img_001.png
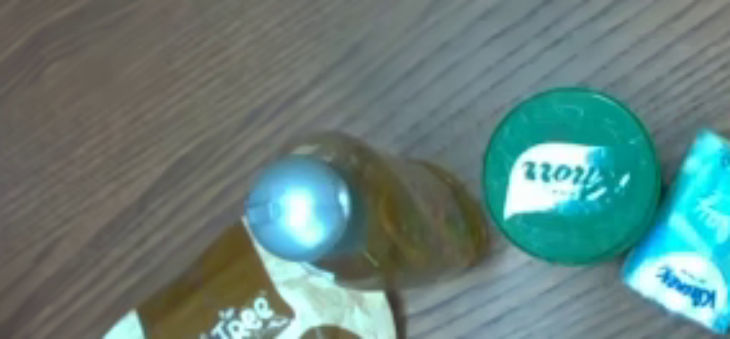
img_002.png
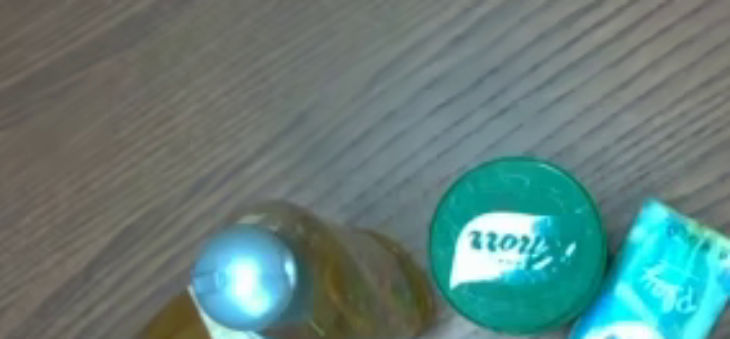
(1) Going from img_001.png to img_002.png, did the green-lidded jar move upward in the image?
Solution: no
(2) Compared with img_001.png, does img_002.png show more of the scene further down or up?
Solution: up
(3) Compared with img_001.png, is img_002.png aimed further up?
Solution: yes
